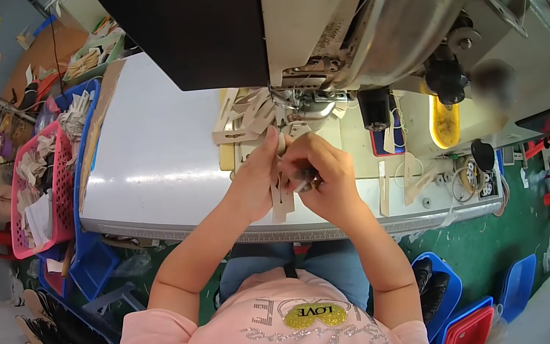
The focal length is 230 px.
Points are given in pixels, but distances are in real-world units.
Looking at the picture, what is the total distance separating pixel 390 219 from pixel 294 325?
0.290 meters

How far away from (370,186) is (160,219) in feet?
1.438

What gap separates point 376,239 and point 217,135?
349 millimetres

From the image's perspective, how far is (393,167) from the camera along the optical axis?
0.428 metres

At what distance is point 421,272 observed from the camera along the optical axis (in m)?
0.885

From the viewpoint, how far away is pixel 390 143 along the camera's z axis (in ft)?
1.384

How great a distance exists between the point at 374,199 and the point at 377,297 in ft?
0.630

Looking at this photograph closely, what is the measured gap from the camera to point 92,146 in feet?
1.514

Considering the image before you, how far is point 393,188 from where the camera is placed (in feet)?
1.387

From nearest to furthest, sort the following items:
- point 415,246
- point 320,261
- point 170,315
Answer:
1. point 170,315
2. point 320,261
3. point 415,246

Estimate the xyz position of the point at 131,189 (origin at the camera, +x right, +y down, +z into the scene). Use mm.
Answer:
(-320, 39, 437)

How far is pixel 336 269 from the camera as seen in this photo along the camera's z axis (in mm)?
523

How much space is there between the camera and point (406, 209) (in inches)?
16.25

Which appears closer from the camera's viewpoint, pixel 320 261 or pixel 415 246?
pixel 320 261

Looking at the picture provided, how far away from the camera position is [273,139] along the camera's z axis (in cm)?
25.0

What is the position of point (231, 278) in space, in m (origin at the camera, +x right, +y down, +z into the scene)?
(-0.107, 0.270, 0.528)

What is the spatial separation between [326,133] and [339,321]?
1.084ft

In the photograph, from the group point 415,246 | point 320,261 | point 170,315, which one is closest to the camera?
point 170,315

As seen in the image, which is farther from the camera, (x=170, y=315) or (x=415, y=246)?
(x=415, y=246)

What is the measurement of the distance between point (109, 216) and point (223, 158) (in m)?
0.317

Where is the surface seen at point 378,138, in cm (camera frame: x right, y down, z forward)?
(21.1, -6.8, 42.6)

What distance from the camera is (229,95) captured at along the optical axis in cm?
45.2
